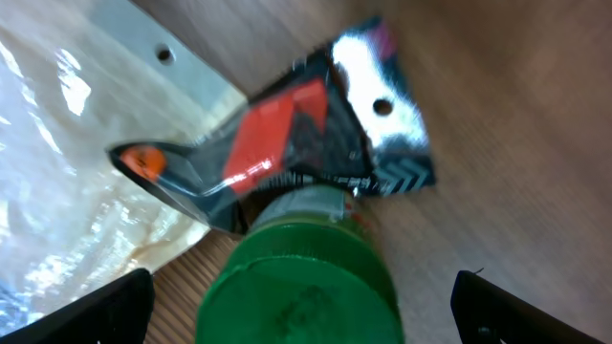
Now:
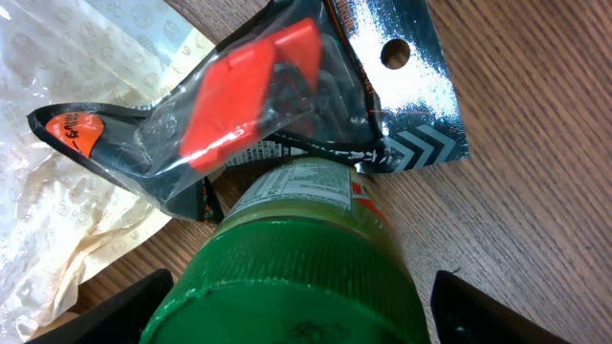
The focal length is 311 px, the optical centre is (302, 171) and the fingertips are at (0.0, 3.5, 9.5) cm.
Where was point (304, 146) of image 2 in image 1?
[314, 174]
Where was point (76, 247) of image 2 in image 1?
[130, 255]
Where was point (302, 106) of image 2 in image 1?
[314, 145]
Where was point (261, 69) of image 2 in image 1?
[284, 118]
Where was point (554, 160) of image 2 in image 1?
[509, 185]
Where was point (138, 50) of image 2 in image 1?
[187, 101]
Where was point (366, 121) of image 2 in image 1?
[361, 157]
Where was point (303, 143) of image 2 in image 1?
[314, 172]
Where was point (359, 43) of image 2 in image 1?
[354, 99]
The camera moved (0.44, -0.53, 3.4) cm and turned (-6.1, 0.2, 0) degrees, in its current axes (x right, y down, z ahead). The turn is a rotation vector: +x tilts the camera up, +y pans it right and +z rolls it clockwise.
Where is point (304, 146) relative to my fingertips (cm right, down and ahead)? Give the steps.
Same point in image 1: (314, 174)
Lens distortion: small
With the camera's turn undone = (314, 174) rotated by (6.1, -0.2, 0) degrees = (313, 141)
Parallax in x = 313 − 304 = 9 px, too small to triangulate
Estimated depth ≈ 11.5 cm
Right of the camera = (x − centre x) × depth ÷ focal length = (304 − 302) × 11.5 ÷ 311 = 0.1 cm
Down from the camera = (y − centre y) × depth ÷ focal length = (146 − 171) × 11.5 ÷ 311 = -0.9 cm
From the fingertips = (right, down, depth) − fingertips = (0.1, -0.9, 11.5) − (0.0, 3.5, 9.5) = (0.1, -4.4, 2.0) cm
Between the fingers? no
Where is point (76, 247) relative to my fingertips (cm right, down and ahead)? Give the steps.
Same point in image 1: (130, 255)
Lens distortion: small
With the camera's turn undone = (130, 255) rotated by (6.1, -0.2, 0) degrees = (132, 220)
Parallax in x = 132 − 76 = 56 px
Pixels from centre = 132 − 302 = -170 px
Depth = (focal length × move right − pixels from centre × move ahead) ÷ parallax = (311 × 0.44 − (-170) × 3.4) ÷ 56 = (136.84 − (-578)) ÷ 56 = 714.84 ÷ 56 = 12.8 cm
Right of the camera = (x − centre x) × depth ÷ focal length = (76 − 302) × 12.8 ÷ 311 = -9.3 cm
Down from the camera = (y − centre y) × depth ÷ focal length = (247 − 171) × 12.8 ÷ 311 = 3.1 cm
From the fingertips = (right, down, depth) − fingertips = (-9.3, 3.1, 12.8) − (0.0, 3.5, 9.5) = (-9.3, -0.4, 3.3) cm
Between the fingers? no
